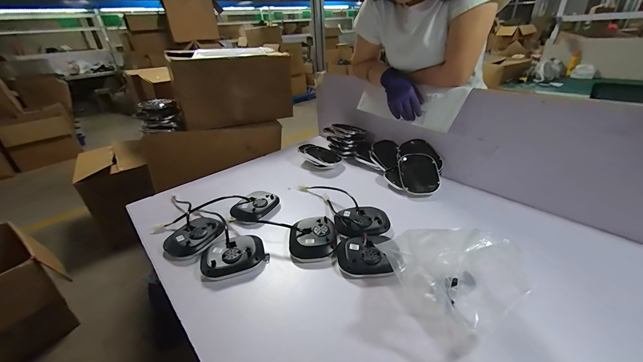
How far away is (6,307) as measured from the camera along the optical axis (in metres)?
1.039

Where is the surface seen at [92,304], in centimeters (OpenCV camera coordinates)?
(-109.7, 59.1, 130.7)

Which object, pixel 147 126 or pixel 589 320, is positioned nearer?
pixel 589 320

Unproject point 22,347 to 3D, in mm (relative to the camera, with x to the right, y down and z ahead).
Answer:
(-1185, 659, 1080)

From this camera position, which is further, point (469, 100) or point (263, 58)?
point (263, 58)

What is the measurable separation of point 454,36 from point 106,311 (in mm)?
1805

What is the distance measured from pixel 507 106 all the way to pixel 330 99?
28.88 inches

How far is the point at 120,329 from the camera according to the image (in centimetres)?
128.6

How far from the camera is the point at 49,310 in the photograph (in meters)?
1.127

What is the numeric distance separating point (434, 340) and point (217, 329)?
378 mm

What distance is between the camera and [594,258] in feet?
1.978

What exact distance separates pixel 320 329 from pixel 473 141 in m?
0.665

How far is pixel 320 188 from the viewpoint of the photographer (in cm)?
86.3

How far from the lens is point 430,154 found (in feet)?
2.836

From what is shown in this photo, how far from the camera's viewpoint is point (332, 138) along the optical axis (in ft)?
3.661

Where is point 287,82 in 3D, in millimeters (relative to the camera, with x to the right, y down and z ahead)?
(-162, -464, 1290)

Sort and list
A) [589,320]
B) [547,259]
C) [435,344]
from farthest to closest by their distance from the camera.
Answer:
1. [547,259]
2. [589,320]
3. [435,344]

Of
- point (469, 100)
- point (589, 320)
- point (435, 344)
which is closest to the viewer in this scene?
point (435, 344)

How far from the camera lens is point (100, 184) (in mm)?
1589

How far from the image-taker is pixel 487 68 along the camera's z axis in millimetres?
2035

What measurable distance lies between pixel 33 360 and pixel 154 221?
952mm

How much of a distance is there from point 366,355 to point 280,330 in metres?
0.156
